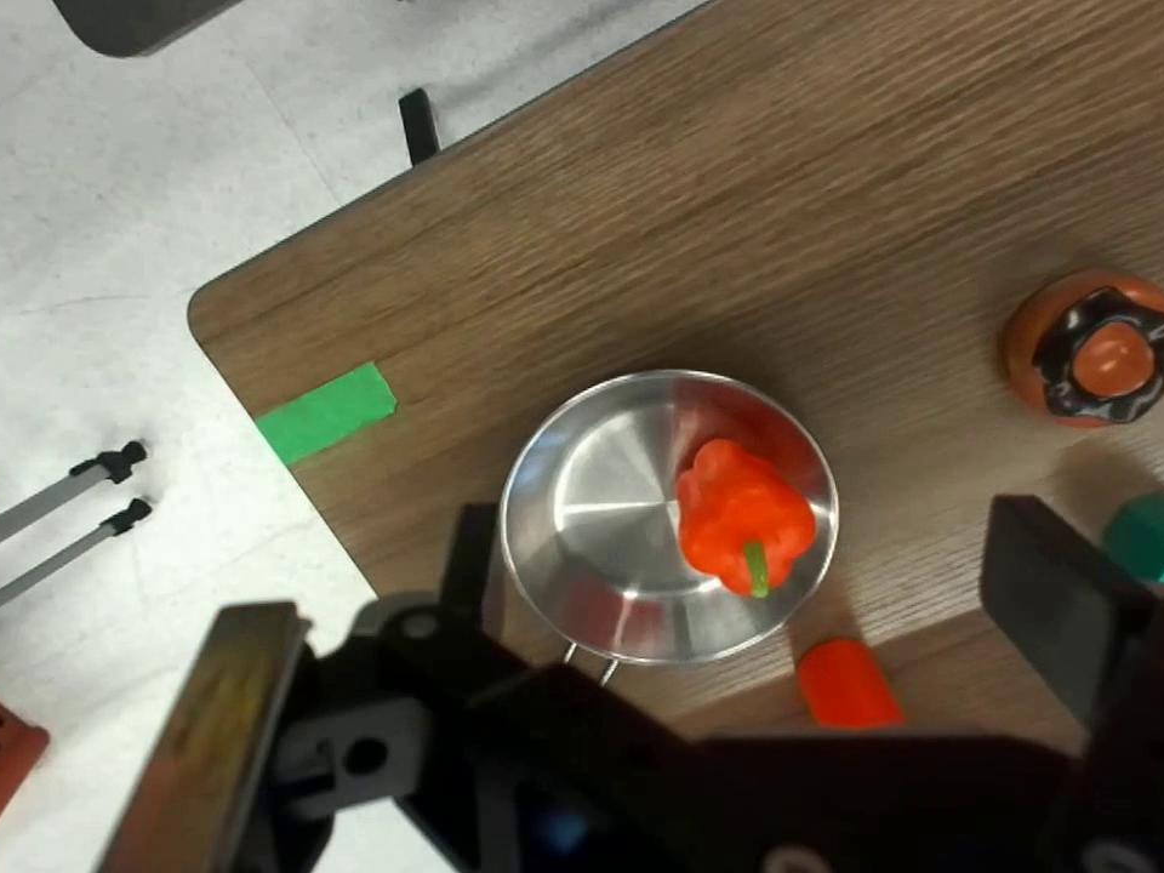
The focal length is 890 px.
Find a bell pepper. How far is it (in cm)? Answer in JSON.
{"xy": [747, 519], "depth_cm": 32.9}
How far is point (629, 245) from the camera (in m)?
0.35
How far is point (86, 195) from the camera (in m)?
1.07
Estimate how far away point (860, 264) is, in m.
0.34
